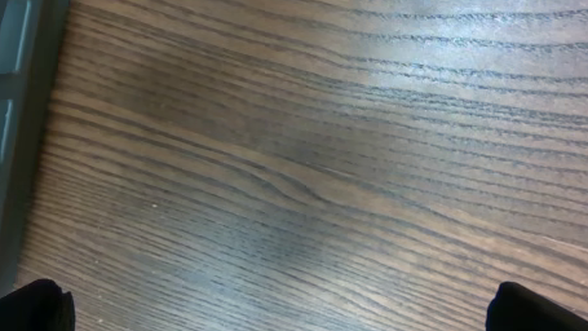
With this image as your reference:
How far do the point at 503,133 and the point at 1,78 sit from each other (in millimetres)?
195

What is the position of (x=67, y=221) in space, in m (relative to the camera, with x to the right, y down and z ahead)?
(-0.117, 0.029, 0.210)

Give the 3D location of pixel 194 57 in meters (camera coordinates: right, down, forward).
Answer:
(-0.044, -0.048, 0.183)

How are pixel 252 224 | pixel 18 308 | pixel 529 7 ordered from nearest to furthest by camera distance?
pixel 18 308
pixel 529 7
pixel 252 224

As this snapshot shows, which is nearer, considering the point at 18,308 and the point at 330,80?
the point at 18,308

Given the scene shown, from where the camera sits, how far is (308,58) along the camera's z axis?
18.1 cm

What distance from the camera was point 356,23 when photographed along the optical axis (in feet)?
0.577

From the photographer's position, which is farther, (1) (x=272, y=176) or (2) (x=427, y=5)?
(1) (x=272, y=176)

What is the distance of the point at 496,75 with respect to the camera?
7.03 inches

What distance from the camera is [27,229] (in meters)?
0.213

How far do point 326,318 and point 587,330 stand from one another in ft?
0.504

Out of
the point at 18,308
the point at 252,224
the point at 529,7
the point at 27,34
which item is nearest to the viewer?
the point at 18,308

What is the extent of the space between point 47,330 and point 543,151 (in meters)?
0.192

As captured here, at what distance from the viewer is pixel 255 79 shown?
0.606ft

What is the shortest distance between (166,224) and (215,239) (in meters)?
0.026

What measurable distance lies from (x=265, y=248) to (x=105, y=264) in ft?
0.284

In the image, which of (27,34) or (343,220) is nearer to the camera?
(27,34)

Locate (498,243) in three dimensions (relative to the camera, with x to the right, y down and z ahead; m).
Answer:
(0.093, 0.036, 0.199)

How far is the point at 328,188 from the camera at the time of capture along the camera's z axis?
19.6 centimetres

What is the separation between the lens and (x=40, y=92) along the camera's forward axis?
18.1 centimetres

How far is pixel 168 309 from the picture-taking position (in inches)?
8.69

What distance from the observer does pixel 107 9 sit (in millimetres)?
180

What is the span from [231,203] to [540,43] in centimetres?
14.9
